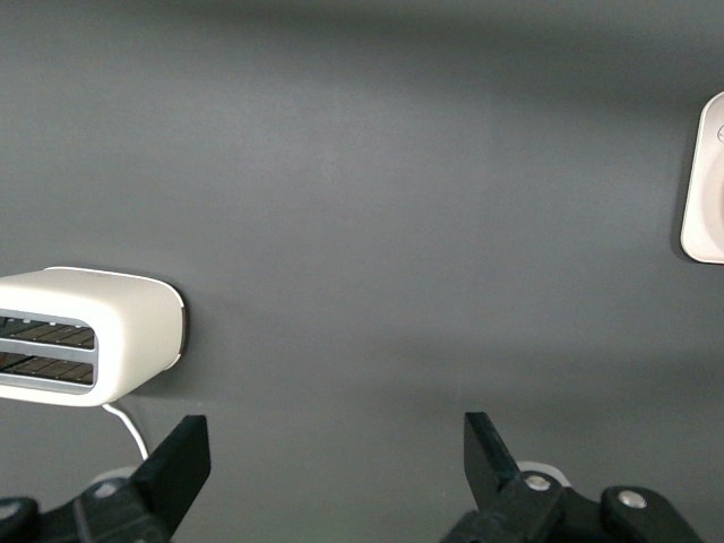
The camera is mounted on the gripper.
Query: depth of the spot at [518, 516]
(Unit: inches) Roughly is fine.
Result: Depth: 4 in.
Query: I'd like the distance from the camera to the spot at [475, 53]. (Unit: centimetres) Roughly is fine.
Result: It's 57 cm away.
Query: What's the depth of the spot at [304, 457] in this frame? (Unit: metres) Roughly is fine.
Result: About 0.66 m.
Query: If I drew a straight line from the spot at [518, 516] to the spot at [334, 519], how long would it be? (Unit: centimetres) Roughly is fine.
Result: Close to 66 cm.
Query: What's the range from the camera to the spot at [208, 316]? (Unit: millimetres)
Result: 634 mm or so.
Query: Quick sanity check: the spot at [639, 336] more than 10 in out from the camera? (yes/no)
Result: Yes
